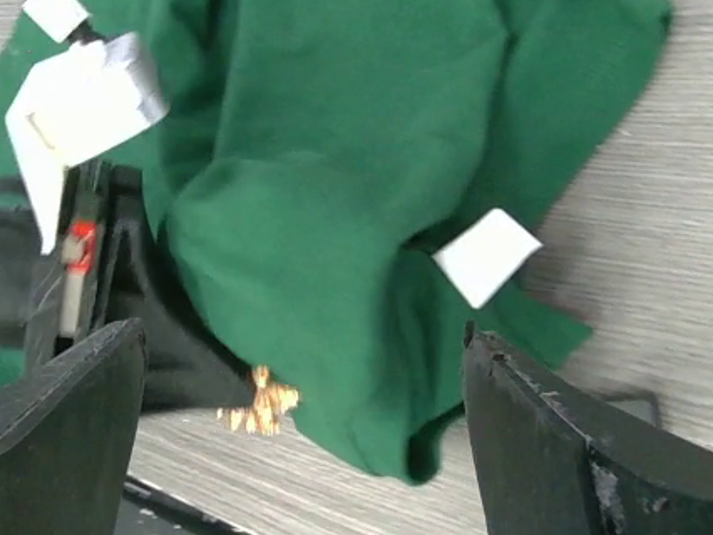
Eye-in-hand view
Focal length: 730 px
Query: Tell me whether the jaws would still fall short of the limp dark green cloth garment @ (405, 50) once pushed 0.3 m along their axis.
Result: nope
Query: which way to nudge the arm for the limp dark green cloth garment, left or right
Result: right
